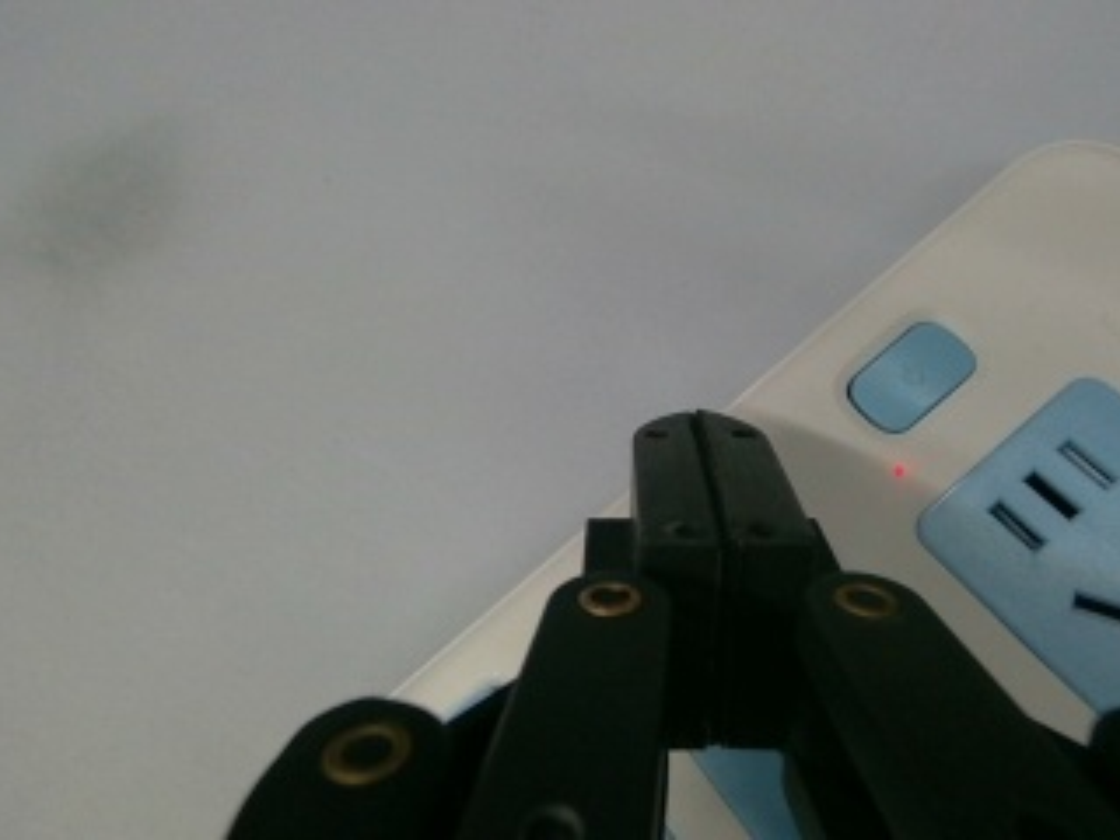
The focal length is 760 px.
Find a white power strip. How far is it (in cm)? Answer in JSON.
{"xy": [1100, 351], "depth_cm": 10.6}
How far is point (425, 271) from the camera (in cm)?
17.8
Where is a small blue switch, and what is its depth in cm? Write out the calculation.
Location: (911, 372)
Opposite edges: (867, 419), (953, 332)
Span in the image = √((953 − 867)² + (419 − 332)²) = 122 px
Physical span ≈ 1.9 cm
Distance = focal length × physical span / span in the image = 760 × 1.9 / 122 = 11.8 cm
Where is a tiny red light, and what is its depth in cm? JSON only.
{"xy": [897, 470], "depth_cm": 10.8}
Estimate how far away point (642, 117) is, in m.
0.18
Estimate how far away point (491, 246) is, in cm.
17.5
